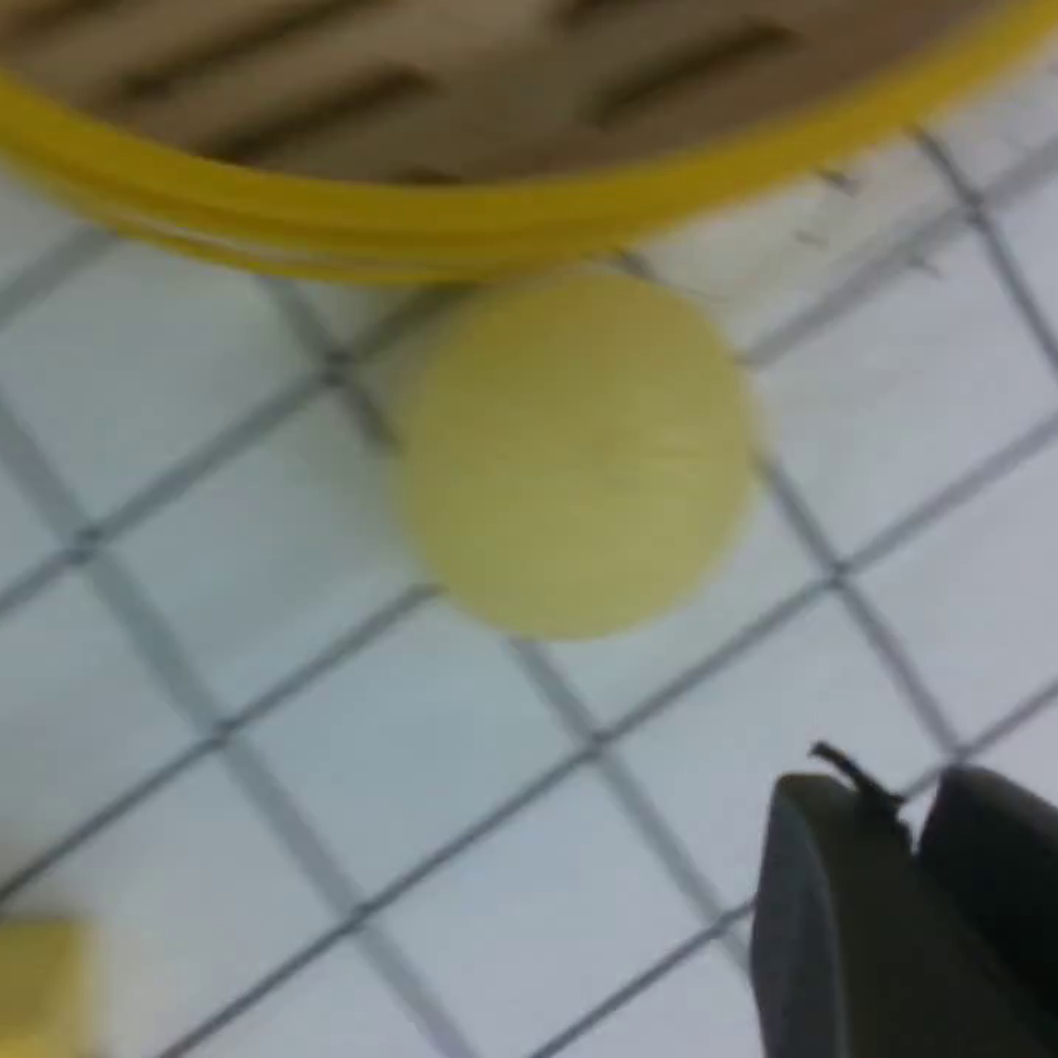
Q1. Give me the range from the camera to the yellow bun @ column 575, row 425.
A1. That's 8.0 inches.

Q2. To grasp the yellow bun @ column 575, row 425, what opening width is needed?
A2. Approximately 2.1 inches.

